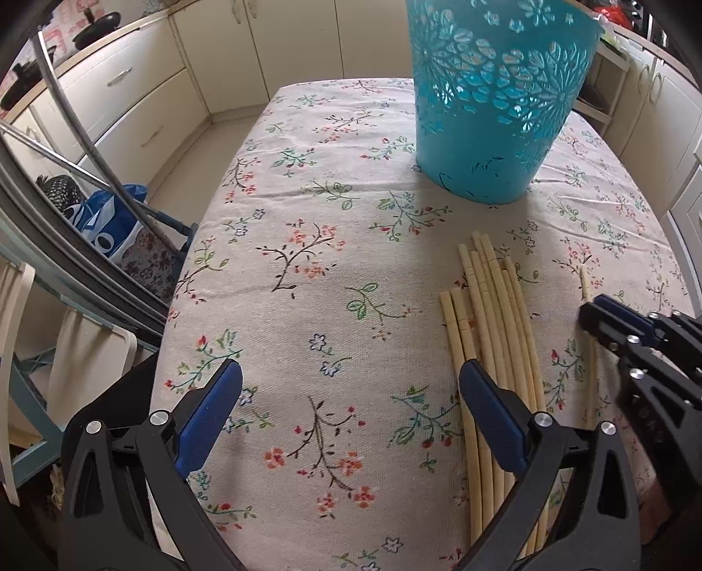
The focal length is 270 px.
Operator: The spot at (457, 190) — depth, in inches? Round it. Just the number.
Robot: 7
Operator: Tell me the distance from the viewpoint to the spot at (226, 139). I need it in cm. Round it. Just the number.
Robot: 104
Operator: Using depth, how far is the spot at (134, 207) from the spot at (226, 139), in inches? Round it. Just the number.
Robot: 35
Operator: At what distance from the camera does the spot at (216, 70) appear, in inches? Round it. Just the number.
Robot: 33
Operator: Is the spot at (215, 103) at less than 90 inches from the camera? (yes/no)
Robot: yes
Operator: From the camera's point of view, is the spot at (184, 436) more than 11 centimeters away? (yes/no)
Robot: no
